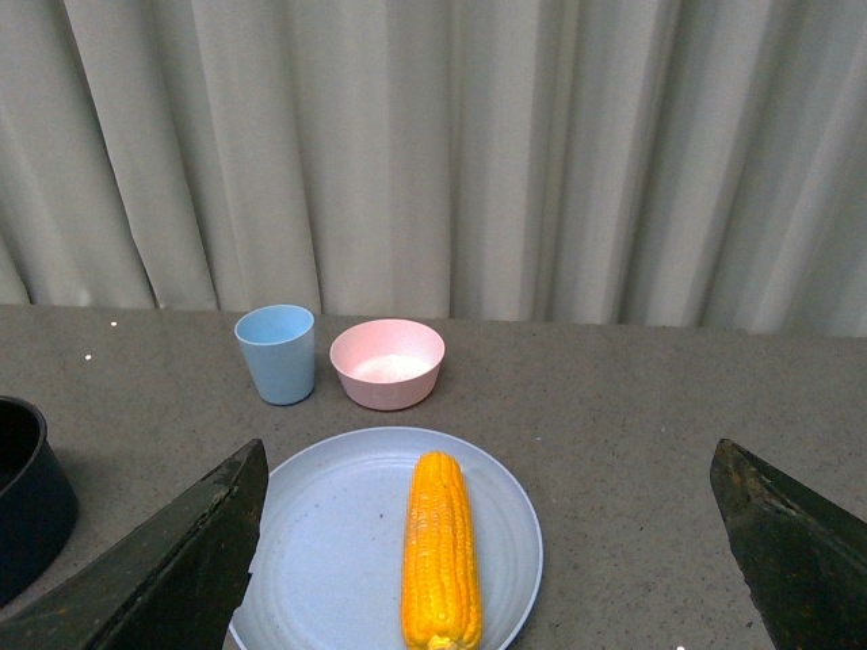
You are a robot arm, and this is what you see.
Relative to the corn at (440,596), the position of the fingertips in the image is higher.
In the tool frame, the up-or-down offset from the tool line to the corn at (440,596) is 23 cm down.
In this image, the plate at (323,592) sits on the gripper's left.
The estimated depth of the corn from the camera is 32 cm.
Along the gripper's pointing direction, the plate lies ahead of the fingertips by 15 cm.
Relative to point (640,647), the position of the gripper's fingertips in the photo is higher.
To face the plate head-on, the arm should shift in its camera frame down.
